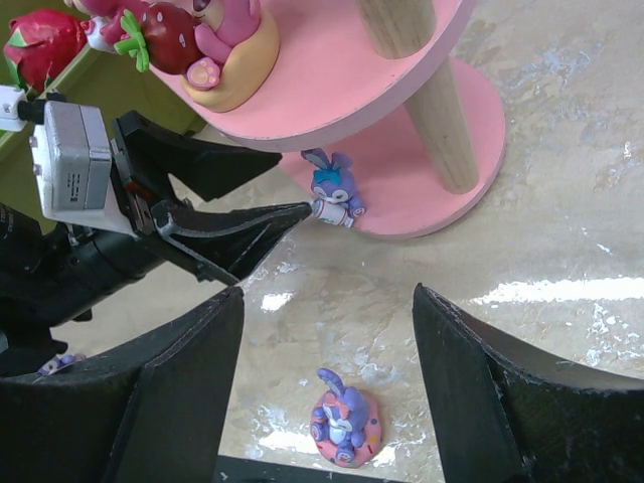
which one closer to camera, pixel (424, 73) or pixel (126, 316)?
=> Pixel (424, 73).
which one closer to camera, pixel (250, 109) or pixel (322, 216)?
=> Pixel (250, 109).
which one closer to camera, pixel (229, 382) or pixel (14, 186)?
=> Pixel (229, 382).
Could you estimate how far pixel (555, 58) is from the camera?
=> 34.3 centimeters.
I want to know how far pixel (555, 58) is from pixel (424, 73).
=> 24.1 centimeters.
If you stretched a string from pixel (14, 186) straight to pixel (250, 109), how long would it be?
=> 38.8 centimeters.
